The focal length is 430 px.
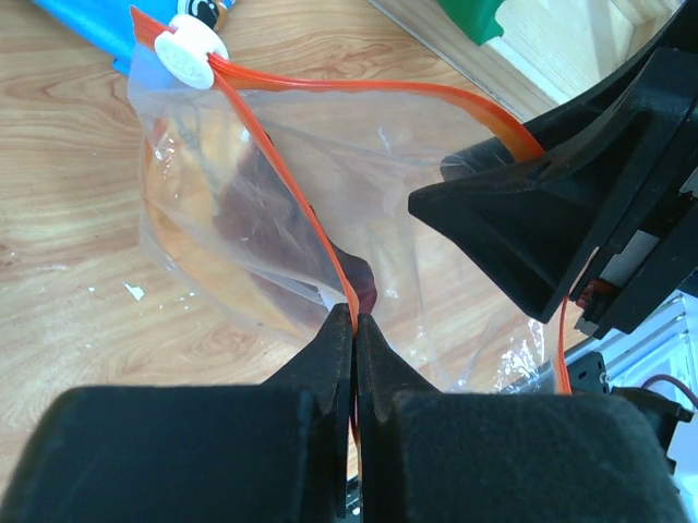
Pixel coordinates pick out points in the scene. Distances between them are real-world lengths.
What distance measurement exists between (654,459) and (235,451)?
3.1 cm

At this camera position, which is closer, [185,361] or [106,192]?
[106,192]

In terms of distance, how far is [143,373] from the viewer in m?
0.317

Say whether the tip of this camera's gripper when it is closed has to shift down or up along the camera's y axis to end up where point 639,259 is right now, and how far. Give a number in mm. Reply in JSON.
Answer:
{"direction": "up", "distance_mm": 20}

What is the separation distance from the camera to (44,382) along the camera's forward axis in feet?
0.951

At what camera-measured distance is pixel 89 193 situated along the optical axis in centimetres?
30.0

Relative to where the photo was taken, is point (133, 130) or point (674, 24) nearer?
point (674, 24)

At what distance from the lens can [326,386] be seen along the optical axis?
80mm

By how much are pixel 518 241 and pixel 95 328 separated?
0.291 meters

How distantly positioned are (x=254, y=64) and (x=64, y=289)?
22.5cm

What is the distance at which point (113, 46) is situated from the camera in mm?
279

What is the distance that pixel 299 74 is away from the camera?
36.7cm

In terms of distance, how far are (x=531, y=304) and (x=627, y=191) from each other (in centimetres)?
7.1

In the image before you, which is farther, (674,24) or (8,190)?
(8,190)

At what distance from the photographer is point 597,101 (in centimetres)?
14.6

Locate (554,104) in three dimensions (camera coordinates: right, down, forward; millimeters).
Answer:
(207, -168, 439)

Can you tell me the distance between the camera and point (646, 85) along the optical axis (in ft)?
0.301

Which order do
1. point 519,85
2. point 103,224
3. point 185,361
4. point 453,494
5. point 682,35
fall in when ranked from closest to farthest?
point 453,494
point 682,35
point 103,224
point 185,361
point 519,85

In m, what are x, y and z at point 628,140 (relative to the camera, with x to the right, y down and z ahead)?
(0.068, -0.031, 0.105)

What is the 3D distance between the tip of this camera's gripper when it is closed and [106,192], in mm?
248

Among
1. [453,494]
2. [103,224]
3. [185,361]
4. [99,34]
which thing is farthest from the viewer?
[185,361]

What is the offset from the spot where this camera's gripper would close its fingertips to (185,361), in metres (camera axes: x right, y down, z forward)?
(-0.132, 0.056, 0.181)

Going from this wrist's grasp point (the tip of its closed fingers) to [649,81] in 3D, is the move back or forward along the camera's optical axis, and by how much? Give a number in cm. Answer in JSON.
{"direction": "back", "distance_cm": 5.7}

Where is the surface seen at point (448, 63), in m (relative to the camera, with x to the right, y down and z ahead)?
(0.096, -0.208, 0.437)

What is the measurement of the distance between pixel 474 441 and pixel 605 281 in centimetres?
13.9

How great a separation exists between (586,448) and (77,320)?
0.342 meters

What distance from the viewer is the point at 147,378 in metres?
0.318
